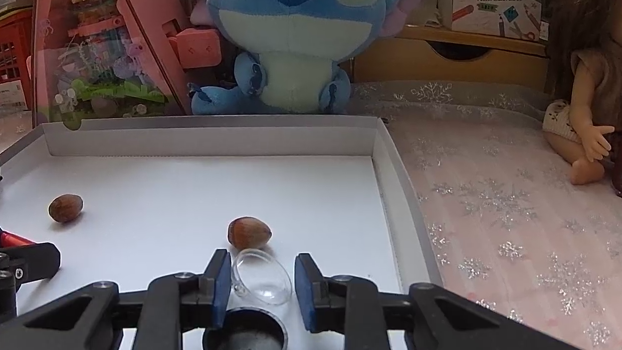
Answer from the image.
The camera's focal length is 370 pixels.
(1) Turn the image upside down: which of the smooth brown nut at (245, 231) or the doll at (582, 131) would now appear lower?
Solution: the doll
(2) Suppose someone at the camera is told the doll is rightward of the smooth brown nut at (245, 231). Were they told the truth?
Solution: yes
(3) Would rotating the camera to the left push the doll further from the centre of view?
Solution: yes
